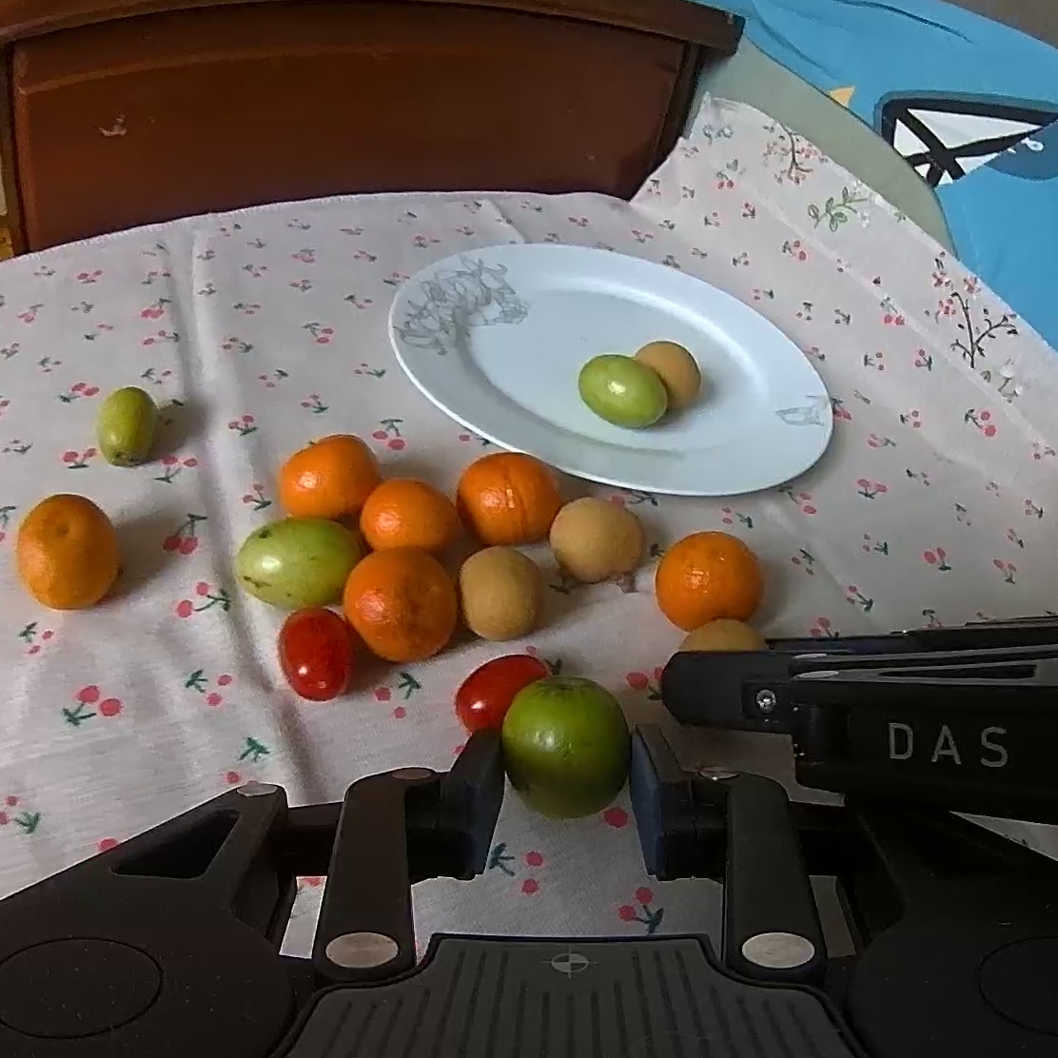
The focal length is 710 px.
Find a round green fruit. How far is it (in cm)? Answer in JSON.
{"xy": [565, 745], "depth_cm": 14.1}
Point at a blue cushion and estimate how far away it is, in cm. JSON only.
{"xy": [1027, 142], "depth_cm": 25.5}
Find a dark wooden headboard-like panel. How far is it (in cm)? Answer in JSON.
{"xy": [343, 95], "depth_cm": 33.8}
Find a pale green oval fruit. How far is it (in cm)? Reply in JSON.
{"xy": [298, 562], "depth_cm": 18.7}
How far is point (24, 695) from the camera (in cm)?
15.7
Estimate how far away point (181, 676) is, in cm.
17.7
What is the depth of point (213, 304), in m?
0.294
